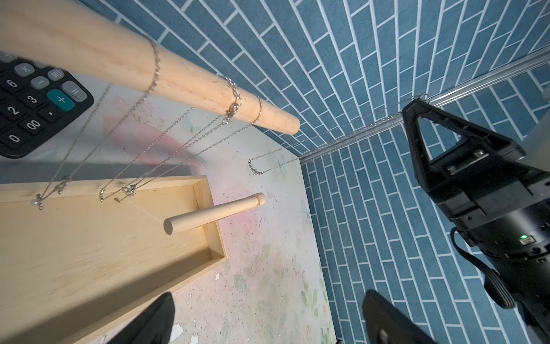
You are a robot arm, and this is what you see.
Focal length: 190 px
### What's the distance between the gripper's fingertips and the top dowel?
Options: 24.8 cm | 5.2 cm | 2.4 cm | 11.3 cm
11.3 cm

